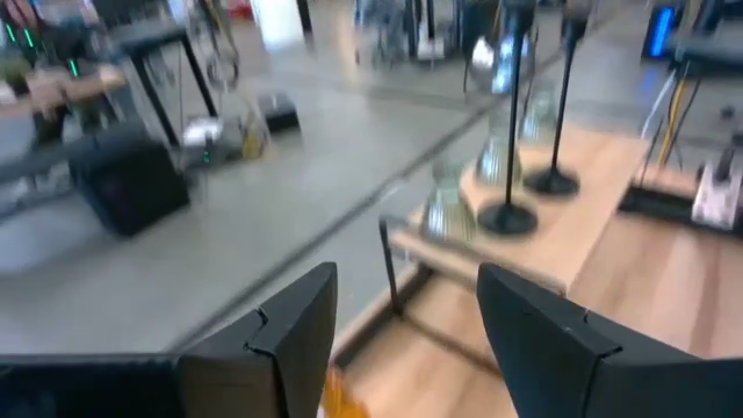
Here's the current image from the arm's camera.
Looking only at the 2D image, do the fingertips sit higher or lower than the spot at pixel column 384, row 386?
higher
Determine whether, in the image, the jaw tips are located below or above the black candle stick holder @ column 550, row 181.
below
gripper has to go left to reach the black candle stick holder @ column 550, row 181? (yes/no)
no
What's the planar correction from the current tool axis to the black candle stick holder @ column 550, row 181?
right 8.4 inches, down 2.8 inches
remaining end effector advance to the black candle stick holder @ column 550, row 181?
14.4 inches
